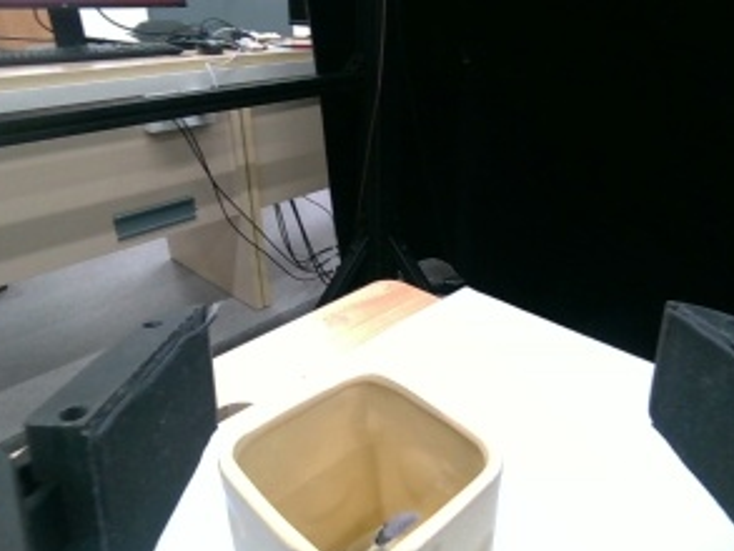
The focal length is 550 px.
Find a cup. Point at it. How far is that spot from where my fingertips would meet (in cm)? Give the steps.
Where the fingertips would meet: at (423, 337), depth ≈ 11.4 cm
Cup: at (359, 499), depth ≈ 26.2 cm
Forward = object depth - fingertip depth = 26.2 - 11.4 = 14.8 cm
Right of the fingertips ≈ -1.8 cm
Down from the fingertips ≈ 8.8 cm
Straight-line distance = sqrt(forward^2 + right^2 + down^2) = sqrt(14.8^2 + (-1.8)^2 + 8.8^2) = 17.3 cm
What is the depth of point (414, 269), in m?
1.385
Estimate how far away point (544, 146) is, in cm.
102.2
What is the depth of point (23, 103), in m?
1.065
